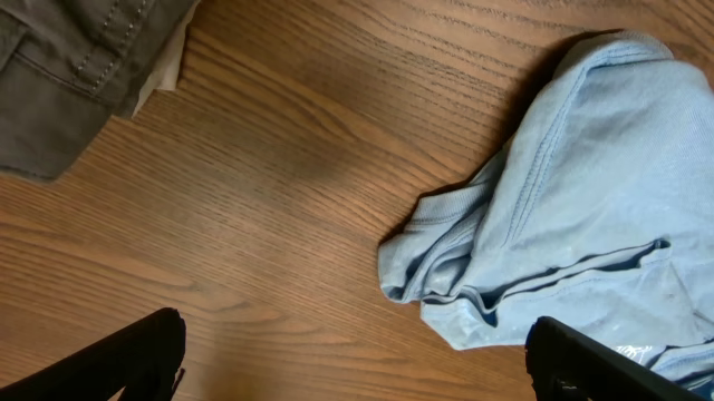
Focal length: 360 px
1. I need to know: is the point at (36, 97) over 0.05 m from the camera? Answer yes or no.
Yes.
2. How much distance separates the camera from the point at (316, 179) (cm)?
22.7 cm.
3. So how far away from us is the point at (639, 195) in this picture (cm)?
22.4 cm.
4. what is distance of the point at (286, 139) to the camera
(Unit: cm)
21.5 cm.
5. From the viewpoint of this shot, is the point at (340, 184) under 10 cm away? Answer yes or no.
No.
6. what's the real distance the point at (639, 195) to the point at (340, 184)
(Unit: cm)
18.7 cm.
